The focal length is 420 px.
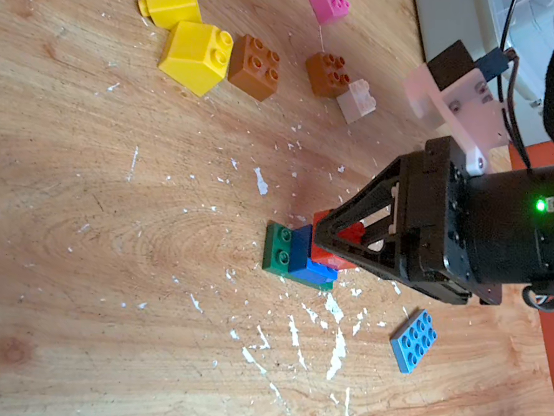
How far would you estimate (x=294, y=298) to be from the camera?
30.9cm

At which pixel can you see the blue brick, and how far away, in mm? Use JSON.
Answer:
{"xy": [306, 258], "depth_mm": 304}

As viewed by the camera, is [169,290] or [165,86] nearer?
[169,290]

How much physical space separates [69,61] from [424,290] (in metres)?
0.234

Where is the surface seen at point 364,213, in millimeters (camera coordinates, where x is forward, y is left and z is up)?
(271, -59, -4)

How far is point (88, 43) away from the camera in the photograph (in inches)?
10.12

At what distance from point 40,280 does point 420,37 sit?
1.852 feet

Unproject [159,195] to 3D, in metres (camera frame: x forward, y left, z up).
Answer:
(0.261, 0.067, 0.007)

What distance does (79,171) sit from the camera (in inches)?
9.26

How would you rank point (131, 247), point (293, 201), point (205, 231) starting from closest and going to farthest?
point (131, 247), point (205, 231), point (293, 201)

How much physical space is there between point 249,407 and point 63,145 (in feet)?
0.574

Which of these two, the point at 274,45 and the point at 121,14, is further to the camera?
the point at 274,45

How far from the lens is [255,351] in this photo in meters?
0.276

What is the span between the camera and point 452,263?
21.3 cm

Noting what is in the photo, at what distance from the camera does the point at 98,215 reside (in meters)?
0.236

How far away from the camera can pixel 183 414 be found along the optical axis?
0.775 ft

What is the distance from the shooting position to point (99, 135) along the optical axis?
0.248m

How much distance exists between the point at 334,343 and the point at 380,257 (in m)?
0.103
